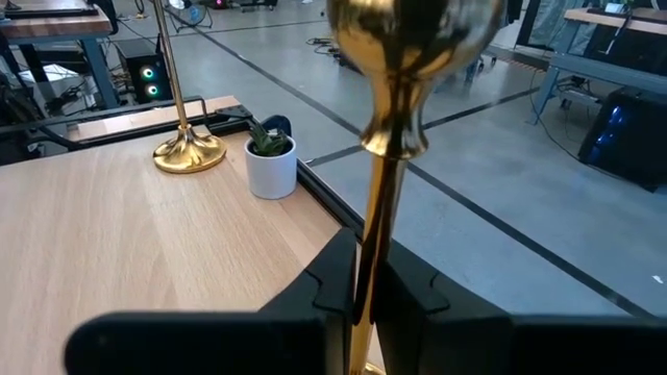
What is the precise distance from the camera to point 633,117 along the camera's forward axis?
203.4 cm

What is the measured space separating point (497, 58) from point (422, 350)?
490.1 cm

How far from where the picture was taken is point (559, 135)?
2608 mm

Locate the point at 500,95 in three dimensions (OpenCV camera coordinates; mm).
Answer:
(1633, -865, 3257)

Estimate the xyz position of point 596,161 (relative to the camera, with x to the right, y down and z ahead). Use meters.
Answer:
(1.777, -0.152, 2.250)

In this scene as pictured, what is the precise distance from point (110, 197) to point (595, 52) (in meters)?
3.022

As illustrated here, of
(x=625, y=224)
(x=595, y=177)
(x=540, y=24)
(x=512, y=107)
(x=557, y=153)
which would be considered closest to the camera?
(x=625, y=224)

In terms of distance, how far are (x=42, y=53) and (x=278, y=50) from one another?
2277 mm

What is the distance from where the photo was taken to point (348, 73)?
11.688ft

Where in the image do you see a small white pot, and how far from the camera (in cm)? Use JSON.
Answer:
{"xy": [272, 168], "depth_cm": 47.4}

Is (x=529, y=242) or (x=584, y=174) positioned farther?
(x=584, y=174)

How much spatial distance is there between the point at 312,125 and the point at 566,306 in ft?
6.268

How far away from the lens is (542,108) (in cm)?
276.6

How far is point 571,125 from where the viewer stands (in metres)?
2.767

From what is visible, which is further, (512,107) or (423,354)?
(512,107)

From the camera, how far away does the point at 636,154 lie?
2.061 m

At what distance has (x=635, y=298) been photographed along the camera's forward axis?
142.4 cm

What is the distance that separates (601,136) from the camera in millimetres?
2190
